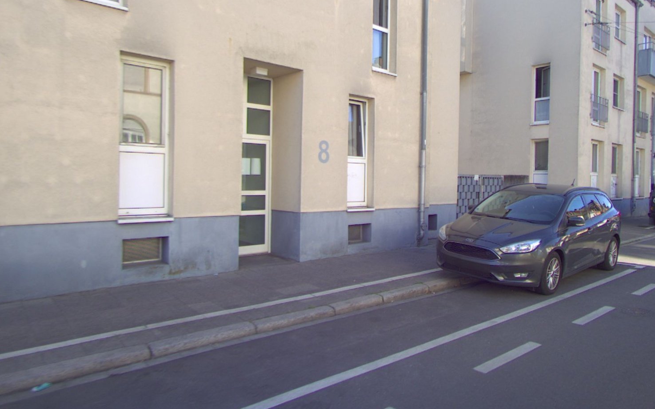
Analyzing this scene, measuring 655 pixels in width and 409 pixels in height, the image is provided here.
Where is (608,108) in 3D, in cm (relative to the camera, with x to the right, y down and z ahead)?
(1081, -354, 1643)

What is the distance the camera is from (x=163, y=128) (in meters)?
6.46

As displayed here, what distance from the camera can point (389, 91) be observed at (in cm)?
902

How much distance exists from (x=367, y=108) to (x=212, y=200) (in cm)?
385

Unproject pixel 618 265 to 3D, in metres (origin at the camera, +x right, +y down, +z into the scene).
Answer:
(5.39, 1.08, 8.05)

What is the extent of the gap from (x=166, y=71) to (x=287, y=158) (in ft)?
8.35

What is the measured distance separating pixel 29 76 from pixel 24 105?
337 mm

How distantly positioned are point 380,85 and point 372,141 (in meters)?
1.10

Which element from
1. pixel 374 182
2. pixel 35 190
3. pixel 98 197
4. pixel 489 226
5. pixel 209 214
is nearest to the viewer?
pixel 35 190

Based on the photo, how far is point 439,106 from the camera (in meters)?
11.0

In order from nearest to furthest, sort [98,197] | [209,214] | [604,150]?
[98,197] → [209,214] → [604,150]

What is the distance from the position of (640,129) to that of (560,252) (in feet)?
55.5

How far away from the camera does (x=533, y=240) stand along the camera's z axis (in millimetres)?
6004

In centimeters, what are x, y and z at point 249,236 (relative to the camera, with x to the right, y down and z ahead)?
(-163, 63, 936)

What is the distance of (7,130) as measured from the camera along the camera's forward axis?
5.19 metres

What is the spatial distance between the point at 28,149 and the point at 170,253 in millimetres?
2144

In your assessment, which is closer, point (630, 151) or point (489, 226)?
point (489, 226)

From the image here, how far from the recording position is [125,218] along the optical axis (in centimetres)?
600

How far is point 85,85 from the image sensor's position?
18.4ft

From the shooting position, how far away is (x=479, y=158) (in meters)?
18.2

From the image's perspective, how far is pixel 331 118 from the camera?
8.11m

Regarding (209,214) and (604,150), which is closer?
(209,214)

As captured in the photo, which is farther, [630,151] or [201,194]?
[630,151]
